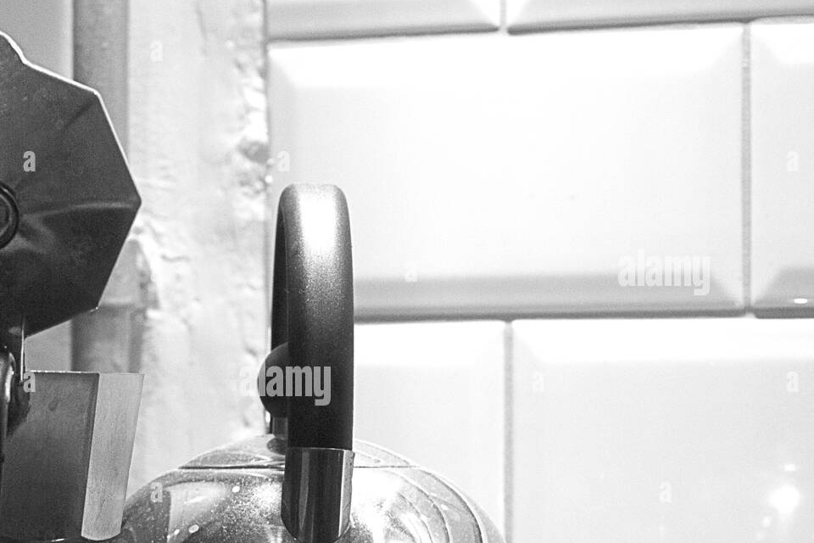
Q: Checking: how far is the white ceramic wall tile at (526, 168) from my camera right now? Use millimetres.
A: 1306 millimetres
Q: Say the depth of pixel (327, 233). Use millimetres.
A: 999 millimetres
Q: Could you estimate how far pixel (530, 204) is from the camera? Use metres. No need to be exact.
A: 1.30 metres
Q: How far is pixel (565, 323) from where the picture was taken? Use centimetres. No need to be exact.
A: 130 centimetres
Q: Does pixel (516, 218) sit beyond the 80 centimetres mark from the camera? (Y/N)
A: Y
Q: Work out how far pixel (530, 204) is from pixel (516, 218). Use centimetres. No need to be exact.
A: 1 centimetre
